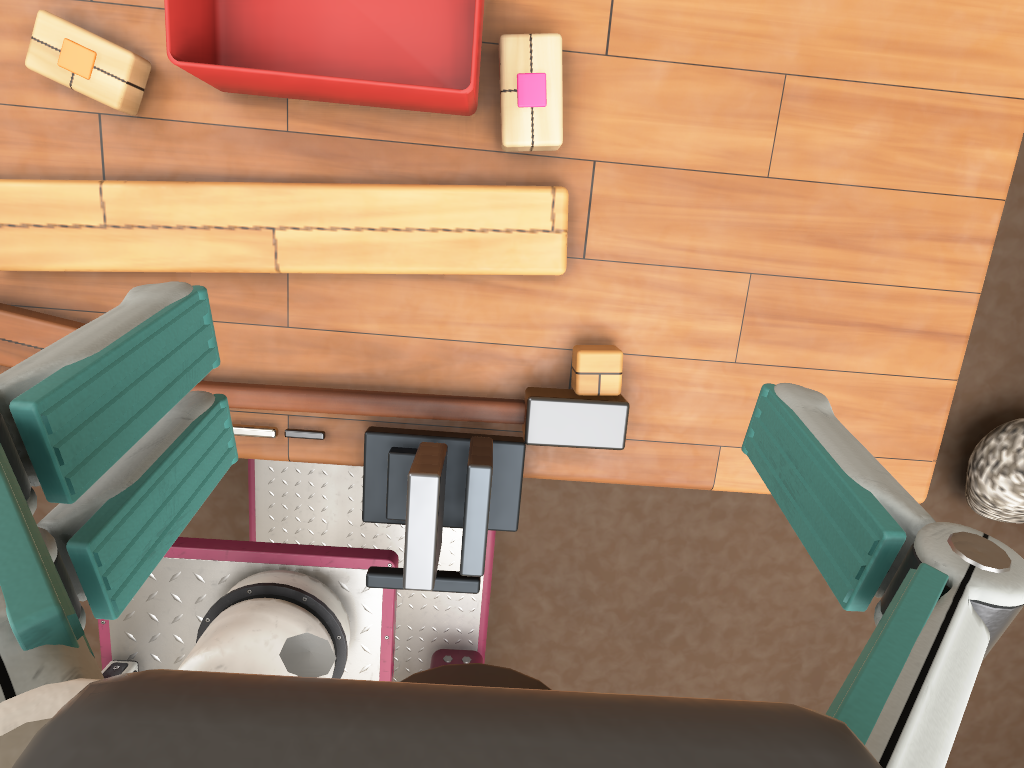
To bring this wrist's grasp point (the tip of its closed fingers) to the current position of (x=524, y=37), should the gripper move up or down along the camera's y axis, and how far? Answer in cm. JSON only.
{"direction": "up", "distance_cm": 32.8}

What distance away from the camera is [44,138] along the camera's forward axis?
580 millimetres

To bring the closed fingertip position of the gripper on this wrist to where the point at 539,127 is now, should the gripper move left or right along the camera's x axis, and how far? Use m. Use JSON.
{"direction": "right", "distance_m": 0.031}

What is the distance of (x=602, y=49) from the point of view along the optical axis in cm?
57.7

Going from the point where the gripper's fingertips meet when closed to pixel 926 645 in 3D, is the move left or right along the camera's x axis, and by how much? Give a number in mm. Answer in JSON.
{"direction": "right", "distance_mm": 56}

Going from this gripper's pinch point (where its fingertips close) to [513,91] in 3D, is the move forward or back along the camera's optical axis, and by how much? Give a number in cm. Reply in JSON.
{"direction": "forward", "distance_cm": 41.9}

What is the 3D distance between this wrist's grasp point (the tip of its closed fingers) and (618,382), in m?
0.497

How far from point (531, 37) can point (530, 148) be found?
9.6 centimetres

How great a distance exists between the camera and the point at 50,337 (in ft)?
1.955

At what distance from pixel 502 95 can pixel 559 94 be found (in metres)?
0.055

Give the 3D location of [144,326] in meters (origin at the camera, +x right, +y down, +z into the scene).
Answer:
(-0.064, -0.010, 0.101)

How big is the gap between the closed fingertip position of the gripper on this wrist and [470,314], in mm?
509

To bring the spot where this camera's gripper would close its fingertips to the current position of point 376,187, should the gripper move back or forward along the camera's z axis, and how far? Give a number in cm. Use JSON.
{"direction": "forward", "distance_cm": 44.8}

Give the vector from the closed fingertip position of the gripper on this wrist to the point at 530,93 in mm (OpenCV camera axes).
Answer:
(22, -280, 418)

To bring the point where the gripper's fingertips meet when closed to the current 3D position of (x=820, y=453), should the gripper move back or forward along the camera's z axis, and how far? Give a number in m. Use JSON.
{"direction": "back", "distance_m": 0.026}

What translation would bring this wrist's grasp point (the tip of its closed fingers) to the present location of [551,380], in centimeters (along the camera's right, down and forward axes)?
(4.9, -0.7, 52.1)

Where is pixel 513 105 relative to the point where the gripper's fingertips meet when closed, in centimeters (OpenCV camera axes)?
(0.6, -27.0, 42.2)

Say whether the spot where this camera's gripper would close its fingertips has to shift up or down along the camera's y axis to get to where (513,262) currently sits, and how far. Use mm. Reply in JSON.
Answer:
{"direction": "up", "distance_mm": 129}

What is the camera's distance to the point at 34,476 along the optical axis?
0.290 feet

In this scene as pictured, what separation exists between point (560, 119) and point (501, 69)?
72mm
